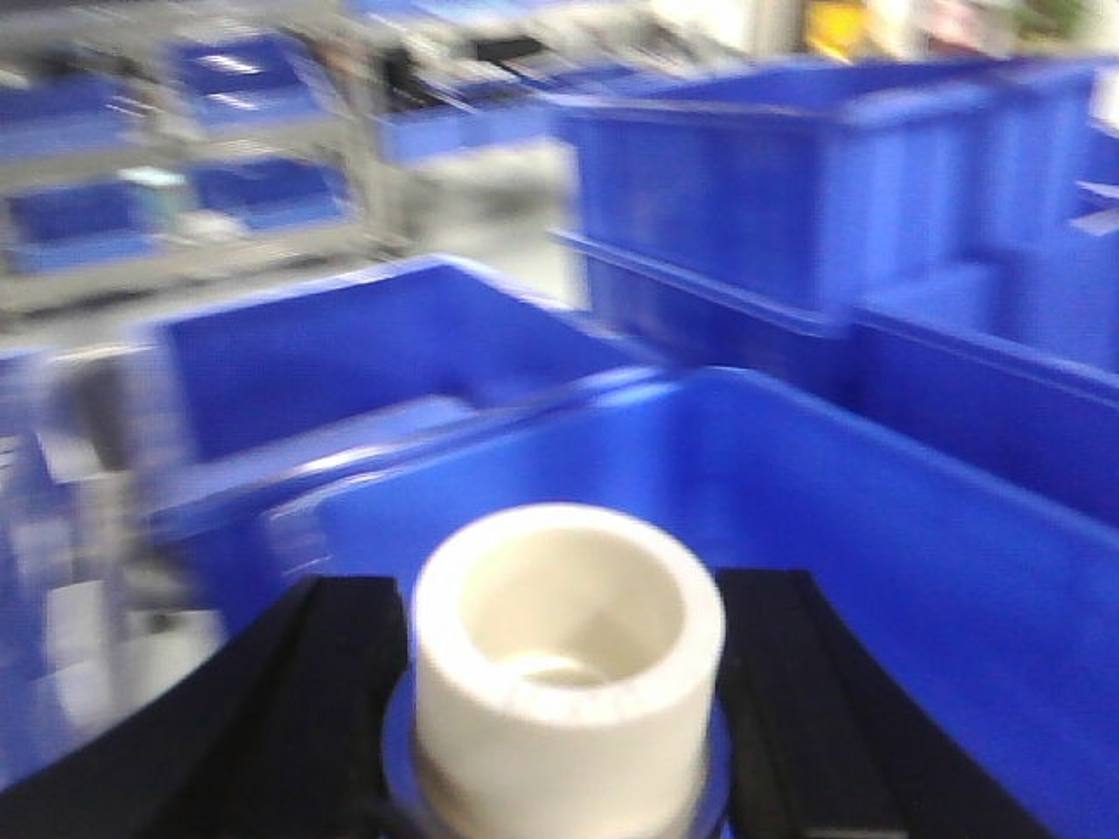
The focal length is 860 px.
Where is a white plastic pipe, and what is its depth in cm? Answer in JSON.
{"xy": [569, 649], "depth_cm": 11.4}
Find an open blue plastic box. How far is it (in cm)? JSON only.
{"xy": [910, 526], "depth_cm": 49.3}
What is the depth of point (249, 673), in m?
0.092
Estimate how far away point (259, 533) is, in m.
0.530
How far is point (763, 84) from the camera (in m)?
1.051
